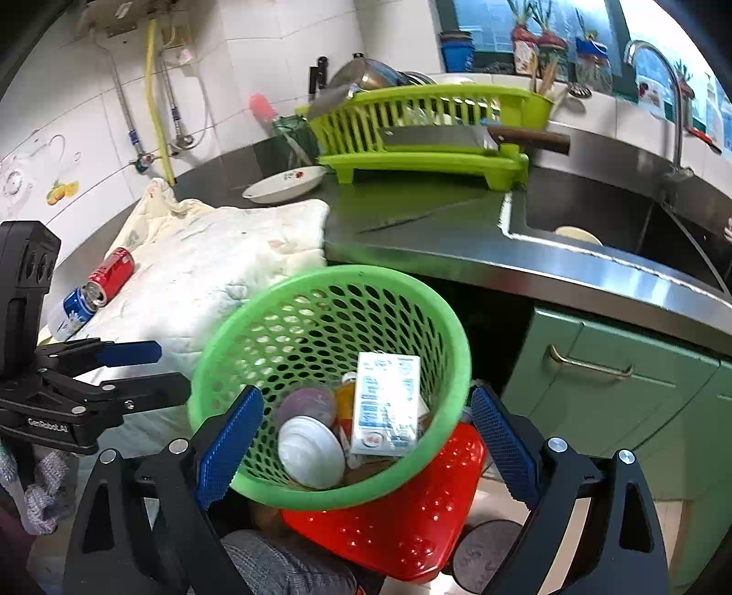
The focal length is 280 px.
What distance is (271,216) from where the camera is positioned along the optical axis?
0.419m

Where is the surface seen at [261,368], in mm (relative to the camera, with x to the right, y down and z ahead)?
(-135, 75, 346)

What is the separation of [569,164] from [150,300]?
0.869 metres

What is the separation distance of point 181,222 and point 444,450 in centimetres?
74.6

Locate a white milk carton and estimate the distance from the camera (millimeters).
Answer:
(387, 403), 270 millimeters

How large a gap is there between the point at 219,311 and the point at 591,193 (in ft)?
2.490

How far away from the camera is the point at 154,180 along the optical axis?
19.47 inches

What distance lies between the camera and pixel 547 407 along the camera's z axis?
0.344 meters

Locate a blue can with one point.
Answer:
(76, 307)

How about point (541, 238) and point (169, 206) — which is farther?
point (169, 206)

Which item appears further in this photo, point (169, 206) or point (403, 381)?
point (169, 206)

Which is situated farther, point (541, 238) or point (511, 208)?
point (511, 208)

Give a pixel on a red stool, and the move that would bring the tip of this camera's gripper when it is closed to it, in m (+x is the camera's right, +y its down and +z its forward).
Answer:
(412,531), offset (0.066, 0.274, 0.175)

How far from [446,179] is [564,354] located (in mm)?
357

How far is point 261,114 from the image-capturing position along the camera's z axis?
59.1 centimetres

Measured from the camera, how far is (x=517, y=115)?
297 mm

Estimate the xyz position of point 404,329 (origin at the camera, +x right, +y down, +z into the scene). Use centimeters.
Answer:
(4.7, 2.2, 33.8)

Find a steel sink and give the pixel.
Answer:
(618,215)

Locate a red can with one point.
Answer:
[112,273]

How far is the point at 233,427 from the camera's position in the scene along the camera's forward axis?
0.084m

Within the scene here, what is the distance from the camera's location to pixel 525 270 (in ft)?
0.800

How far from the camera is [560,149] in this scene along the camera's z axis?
0.870ft

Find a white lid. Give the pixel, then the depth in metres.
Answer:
[311, 451], 0.277 metres
